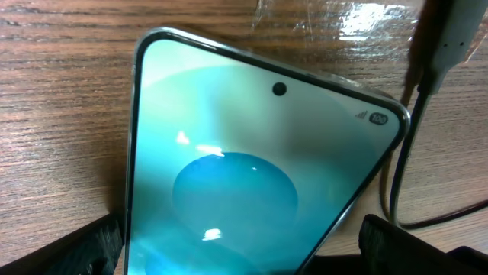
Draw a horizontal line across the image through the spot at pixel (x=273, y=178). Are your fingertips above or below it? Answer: Below
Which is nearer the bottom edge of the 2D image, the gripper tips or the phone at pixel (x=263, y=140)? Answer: The gripper tips
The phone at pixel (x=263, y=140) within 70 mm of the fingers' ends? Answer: Yes
